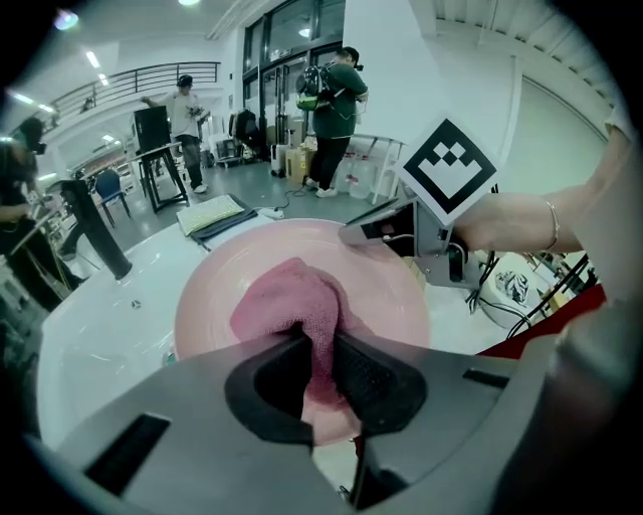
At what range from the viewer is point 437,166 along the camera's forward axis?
0.086 metres

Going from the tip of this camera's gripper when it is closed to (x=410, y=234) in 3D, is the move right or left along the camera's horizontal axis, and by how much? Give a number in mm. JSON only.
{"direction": "right", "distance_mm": 87}

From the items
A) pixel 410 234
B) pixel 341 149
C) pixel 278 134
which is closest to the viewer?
pixel 410 234

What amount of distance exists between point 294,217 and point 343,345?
1367mm

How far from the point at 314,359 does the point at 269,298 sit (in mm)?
53

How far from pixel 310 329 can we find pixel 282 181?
8.186 feet

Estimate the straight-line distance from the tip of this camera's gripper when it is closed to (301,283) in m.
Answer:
0.039

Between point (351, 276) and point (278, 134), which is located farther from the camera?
point (278, 134)

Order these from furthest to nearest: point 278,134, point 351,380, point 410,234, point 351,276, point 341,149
point 278,134, point 341,149, point 351,276, point 410,234, point 351,380

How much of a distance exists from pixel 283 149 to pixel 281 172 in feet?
1.242

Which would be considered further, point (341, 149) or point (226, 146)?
point (226, 146)

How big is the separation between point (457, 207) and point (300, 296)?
5.25 inches

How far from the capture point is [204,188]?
74.94 inches

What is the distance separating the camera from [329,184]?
1739mm

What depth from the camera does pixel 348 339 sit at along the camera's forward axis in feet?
0.267

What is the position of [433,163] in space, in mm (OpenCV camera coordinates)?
(84, -68, 87)

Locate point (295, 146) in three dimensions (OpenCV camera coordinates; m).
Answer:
(-0.385, -1.816, 2.215)

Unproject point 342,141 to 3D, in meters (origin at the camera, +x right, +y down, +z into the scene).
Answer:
(0.249, -1.235, 1.421)

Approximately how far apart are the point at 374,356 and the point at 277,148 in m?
2.741

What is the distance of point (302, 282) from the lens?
4.36 inches

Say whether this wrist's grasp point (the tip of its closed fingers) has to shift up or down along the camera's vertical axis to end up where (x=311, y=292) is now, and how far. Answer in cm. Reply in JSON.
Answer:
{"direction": "up", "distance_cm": 2.8}

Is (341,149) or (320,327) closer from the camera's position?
(320,327)

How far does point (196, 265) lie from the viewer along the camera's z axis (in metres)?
0.205

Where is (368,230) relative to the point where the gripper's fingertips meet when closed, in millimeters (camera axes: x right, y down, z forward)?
(49, -82, 60)

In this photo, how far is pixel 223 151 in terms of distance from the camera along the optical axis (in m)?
3.361

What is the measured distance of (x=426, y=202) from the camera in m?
0.103

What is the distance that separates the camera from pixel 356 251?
211mm
